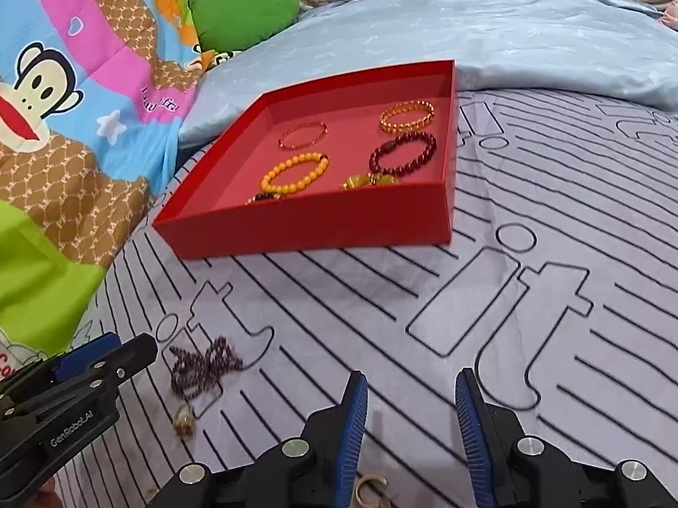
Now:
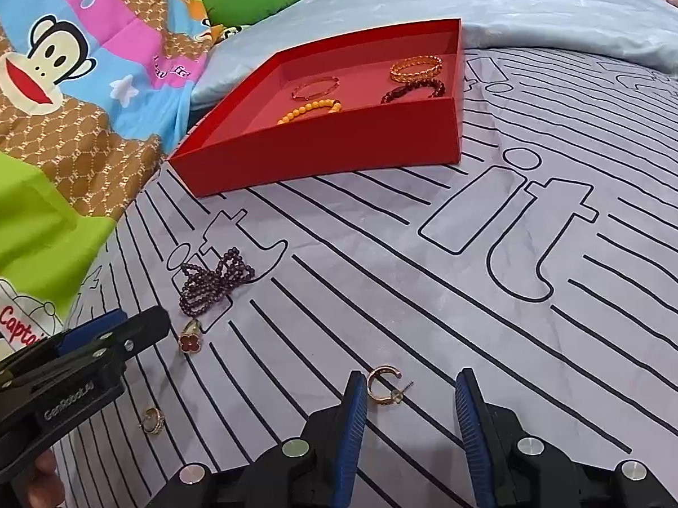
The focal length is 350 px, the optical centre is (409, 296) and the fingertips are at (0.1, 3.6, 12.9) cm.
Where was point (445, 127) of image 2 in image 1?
[435, 210]
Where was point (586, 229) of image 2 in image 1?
[579, 325]
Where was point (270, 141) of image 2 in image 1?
[253, 216]
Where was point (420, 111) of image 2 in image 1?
[409, 195]
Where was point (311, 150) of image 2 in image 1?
[297, 226]
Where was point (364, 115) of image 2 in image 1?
[352, 197]
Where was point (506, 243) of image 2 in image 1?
[496, 344]
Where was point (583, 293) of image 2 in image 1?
[571, 400]
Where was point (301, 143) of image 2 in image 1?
[287, 219]
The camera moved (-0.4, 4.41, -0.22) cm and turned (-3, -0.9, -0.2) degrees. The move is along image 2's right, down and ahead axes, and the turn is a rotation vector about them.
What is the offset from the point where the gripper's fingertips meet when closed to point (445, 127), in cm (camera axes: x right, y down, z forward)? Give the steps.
Same point in image 1: (435, 210)
Lens distortion: too large to triangulate
Estimated depth ≈ 19.5 cm
Right of the camera ≈ 2.2 cm
Down from the camera ≈ -10.3 cm
Offset = (right, down, depth) - fingertips = (2.2, -10.3, 19.5) - (0.1, 3.6, 12.9) = (2.1, -13.9, 6.6) cm
If I closed now, would that point be between the fingertips? no
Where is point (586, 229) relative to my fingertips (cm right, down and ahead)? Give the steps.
Same point in image 1: (579, 325)
Lens distortion: too large to triangulate
Estimated depth ≈ 17.4 cm
Right of the camera ≈ 9.8 cm
Down from the camera ≈ -3.7 cm
Offset = (right, down, depth) - fingertips = (9.8, -3.7, 17.4) - (0.1, 3.6, 12.9) = (9.7, -7.3, 4.5) cm
If I closed now, would that point be between the fingertips? no
